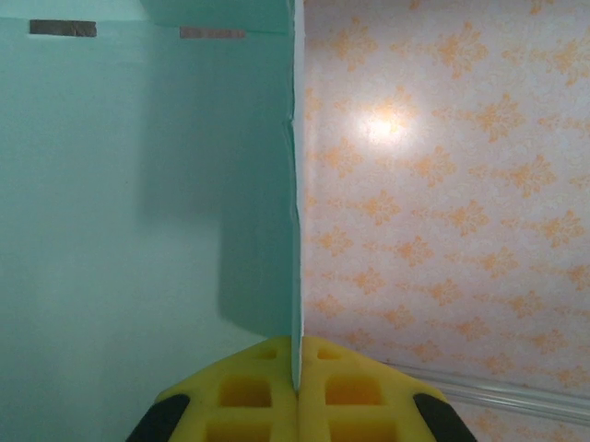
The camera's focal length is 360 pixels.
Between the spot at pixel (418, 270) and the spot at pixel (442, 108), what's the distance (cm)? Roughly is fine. Approximately 26 centimeters
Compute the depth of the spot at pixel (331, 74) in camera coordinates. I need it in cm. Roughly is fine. Approximately 45 centimeters
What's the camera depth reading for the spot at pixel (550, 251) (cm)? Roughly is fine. Approximately 51 centimeters
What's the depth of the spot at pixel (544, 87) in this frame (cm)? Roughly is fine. Approximately 41 centimeters
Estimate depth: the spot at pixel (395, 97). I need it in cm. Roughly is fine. Approximately 45 centimeters
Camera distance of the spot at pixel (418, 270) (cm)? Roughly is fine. Approximately 57 centimeters
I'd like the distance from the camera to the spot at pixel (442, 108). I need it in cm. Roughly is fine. Approximately 44 centimeters
